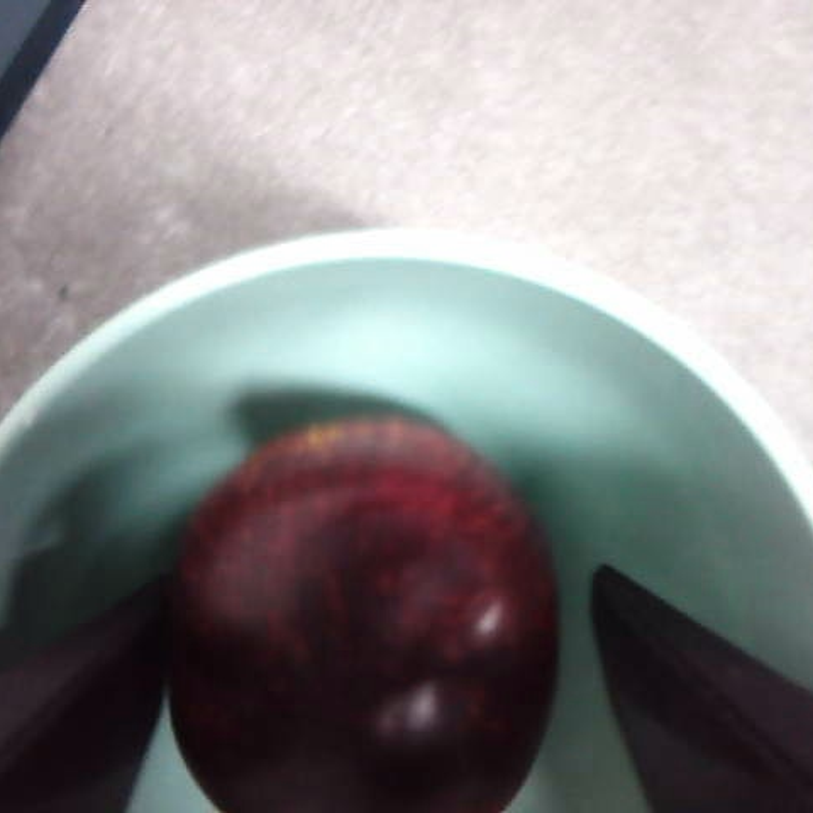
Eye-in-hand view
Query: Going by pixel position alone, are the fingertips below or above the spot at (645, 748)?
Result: In the frame, the fingertips are above the spot at (645, 748).
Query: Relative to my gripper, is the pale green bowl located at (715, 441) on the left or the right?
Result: From what I can see, right.
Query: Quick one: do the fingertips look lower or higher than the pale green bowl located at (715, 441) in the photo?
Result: The fingertips are lower in the photo.
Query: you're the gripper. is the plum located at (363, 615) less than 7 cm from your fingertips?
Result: yes
